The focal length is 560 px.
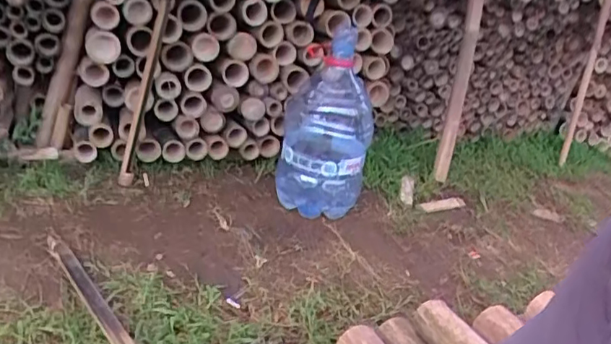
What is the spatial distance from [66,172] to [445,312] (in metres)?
1.129

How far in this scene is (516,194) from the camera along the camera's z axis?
2.063m

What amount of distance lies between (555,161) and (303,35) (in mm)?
1280

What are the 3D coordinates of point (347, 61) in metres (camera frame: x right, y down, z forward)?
(0.123, -0.323, 1.625)

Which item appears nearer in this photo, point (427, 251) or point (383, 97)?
point (427, 251)

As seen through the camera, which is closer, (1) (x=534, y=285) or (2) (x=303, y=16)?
(1) (x=534, y=285)

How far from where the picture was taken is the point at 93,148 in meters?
1.573

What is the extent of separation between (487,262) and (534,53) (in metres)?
1.325

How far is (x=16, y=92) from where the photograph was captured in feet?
5.246

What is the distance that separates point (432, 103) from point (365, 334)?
152.2 cm

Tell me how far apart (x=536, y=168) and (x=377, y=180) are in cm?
85.5

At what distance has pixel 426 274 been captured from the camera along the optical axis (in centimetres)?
146.2

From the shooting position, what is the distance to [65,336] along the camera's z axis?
1004mm

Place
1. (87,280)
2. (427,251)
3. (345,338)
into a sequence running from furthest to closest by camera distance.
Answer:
(427,251), (87,280), (345,338)

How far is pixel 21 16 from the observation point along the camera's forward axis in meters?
1.470

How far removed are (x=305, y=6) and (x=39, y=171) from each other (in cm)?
96.6

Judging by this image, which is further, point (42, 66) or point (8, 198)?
point (42, 66)

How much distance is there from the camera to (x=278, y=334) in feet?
3.848

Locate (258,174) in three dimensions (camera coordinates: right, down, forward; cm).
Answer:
(-15.8, 0.8, 185.8)

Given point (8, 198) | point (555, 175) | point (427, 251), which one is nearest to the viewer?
point (8, 198)

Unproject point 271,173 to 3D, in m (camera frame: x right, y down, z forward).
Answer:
(-0.115, 0.004, 1.905)

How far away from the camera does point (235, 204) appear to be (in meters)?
1.615

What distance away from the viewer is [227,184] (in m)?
1.717
